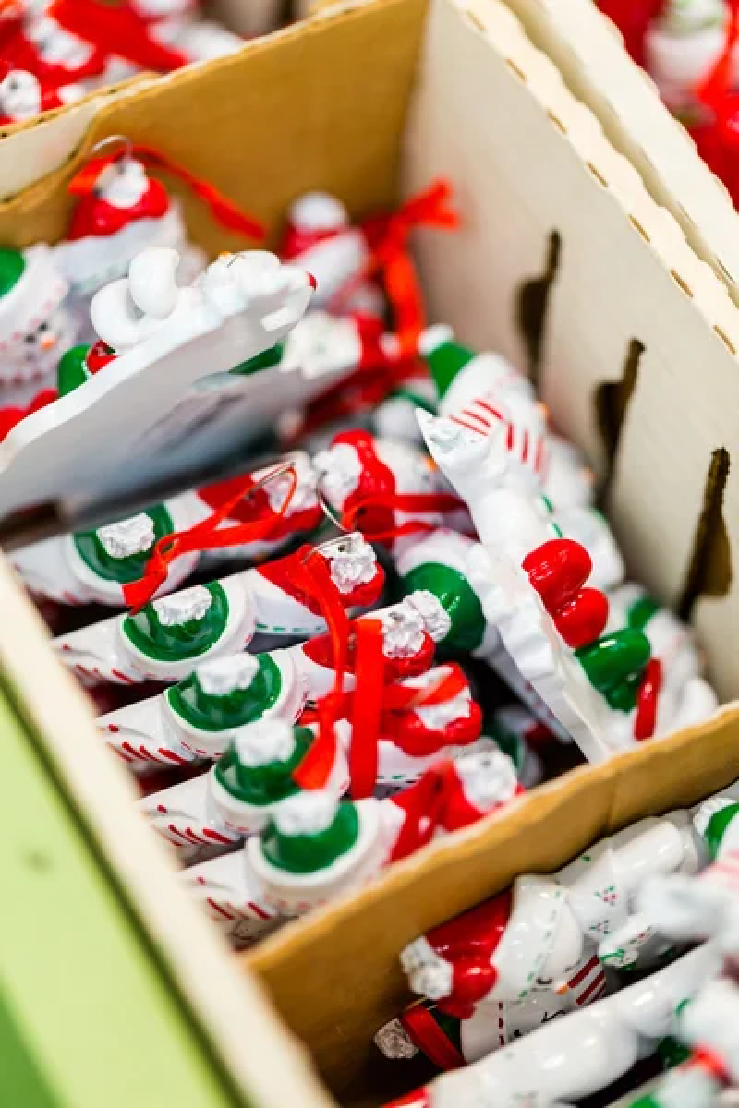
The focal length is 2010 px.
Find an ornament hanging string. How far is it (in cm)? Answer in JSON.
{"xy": [176, 170], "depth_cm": 50.2}
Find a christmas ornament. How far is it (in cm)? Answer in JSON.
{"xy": [222, 782], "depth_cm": 41.1}
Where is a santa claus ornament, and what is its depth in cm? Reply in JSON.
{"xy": [143, 532], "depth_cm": 44.7}
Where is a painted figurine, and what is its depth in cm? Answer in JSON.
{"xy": [261, 687], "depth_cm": 41.9}
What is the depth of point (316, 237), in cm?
54.2
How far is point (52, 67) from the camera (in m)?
0.515
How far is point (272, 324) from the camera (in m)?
0.439
